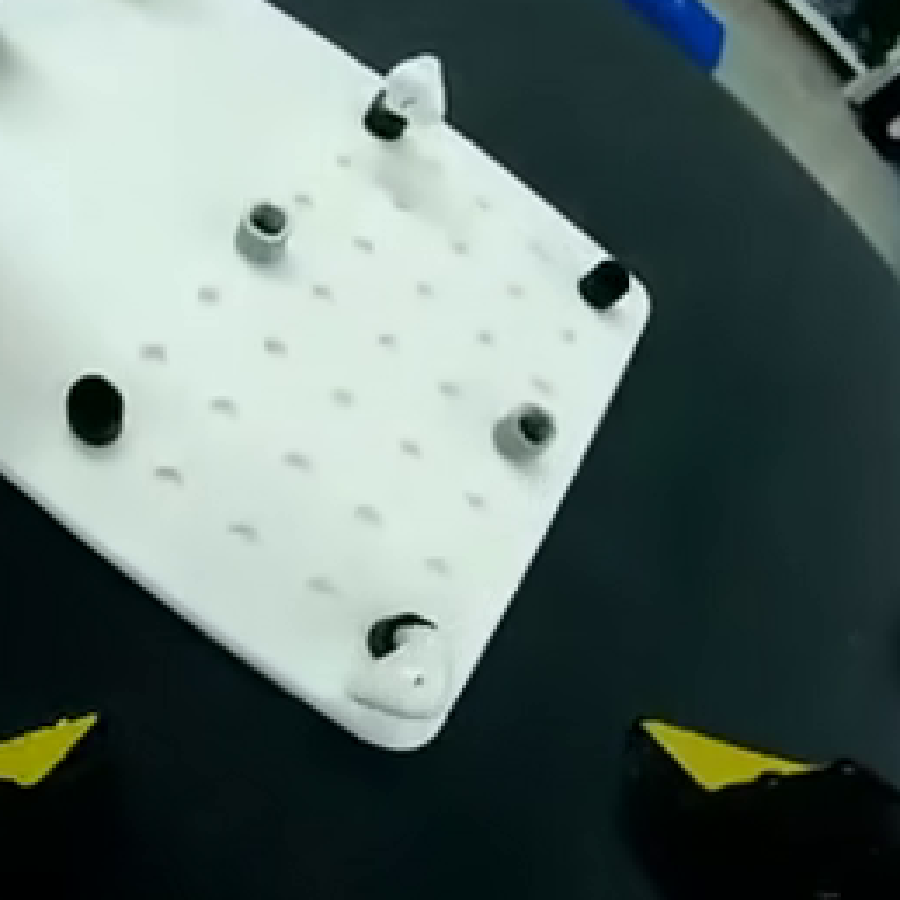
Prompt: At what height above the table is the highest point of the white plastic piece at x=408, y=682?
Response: 4.4 cm

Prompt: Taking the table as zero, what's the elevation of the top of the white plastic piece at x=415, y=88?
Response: 4.2 cm

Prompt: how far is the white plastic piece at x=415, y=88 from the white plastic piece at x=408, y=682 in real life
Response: 13.9 cm

